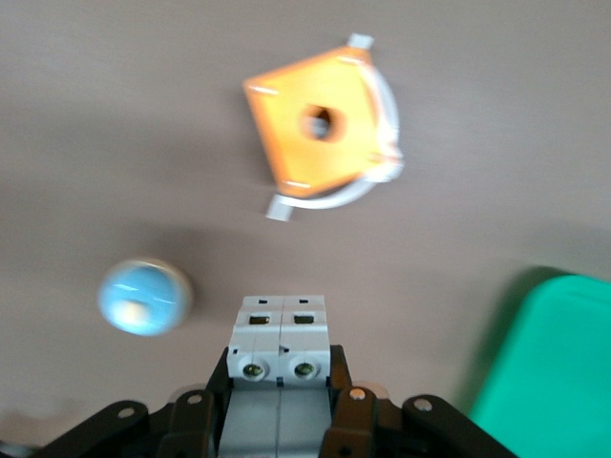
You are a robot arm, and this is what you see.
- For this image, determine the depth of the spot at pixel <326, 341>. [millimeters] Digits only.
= 133
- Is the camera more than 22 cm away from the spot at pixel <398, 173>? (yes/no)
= Yes.
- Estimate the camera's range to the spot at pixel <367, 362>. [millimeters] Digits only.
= 350
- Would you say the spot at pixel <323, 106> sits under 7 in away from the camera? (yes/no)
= No.
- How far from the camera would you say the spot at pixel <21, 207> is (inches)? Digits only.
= 12.1
